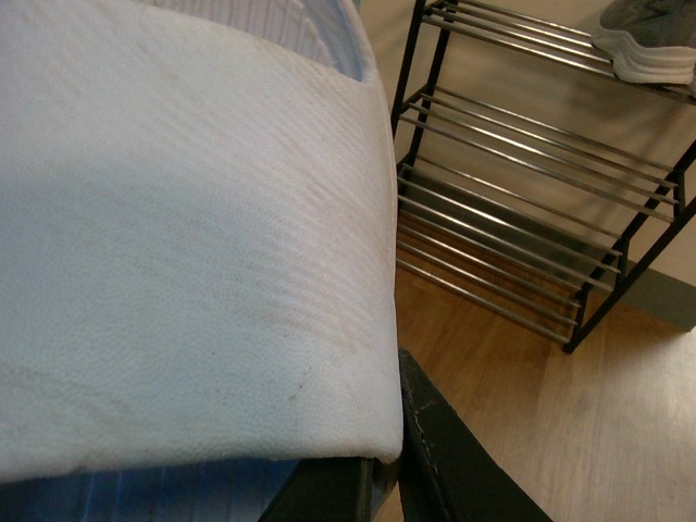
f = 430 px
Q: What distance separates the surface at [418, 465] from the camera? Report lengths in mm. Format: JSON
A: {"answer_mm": 66}
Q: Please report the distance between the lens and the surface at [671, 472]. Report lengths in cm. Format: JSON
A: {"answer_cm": 66.5}
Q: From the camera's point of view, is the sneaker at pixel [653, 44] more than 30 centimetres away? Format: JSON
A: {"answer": true}
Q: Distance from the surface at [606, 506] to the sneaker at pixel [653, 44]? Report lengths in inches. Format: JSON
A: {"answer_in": 24.1}
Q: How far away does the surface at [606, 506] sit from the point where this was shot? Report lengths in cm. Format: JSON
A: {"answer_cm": 62.0}
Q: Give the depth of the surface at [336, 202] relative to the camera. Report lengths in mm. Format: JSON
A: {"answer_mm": 73}
